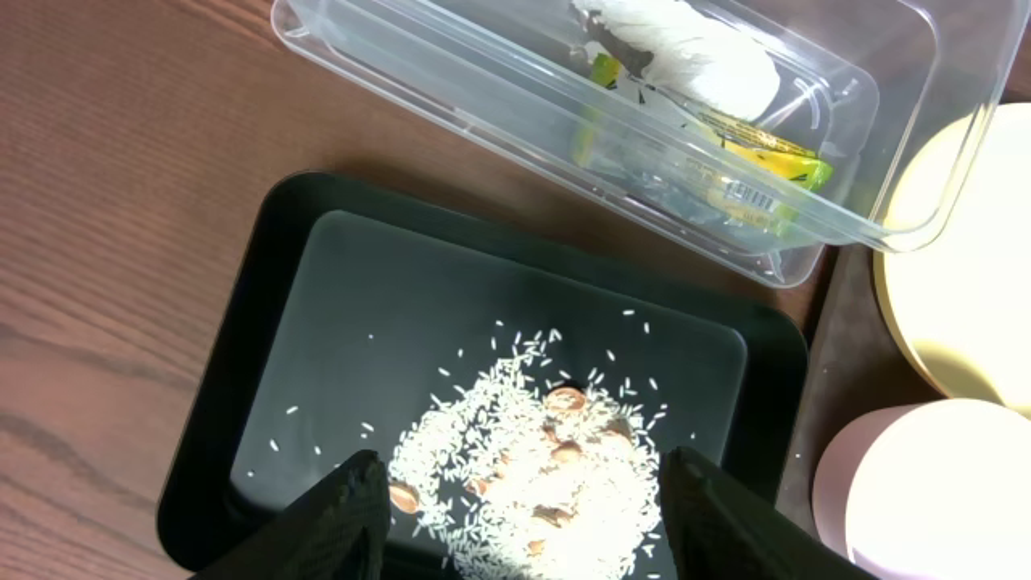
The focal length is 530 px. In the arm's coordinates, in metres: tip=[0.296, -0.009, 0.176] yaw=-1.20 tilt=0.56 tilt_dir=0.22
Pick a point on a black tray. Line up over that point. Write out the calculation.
Black tray: at (380, 281)
Where the gripper would land: (483, 388)
Offset right in the picture ≈ -0.056 m
Offset up in the picture ≈ 0.056 m
Picture right, in the arm's axes = (cos(yaw), sin(yaw)) = (cos(-1.20), sin(-1.20)) = (0.362, -0.932)
Picture up, in the arm's axes = (-sin(yaw), cos(yaw)) = (0.932, 0.362)
Move = offset right × picture right + offset up × picture up = -0.056 × (0.362, -0.932) + 0.056 × (0.932, 0.362) = (0.032, 0.072) m
Target = tip + move = (0.296, -0.009) + (0.032, 0.072) = (0.328, 0.063) m
Length of the move = √(0.032² + 0.072²) = 0.079 m
Lined up already (within 0.02 m)? 0.079 ≥ 0.02, so no
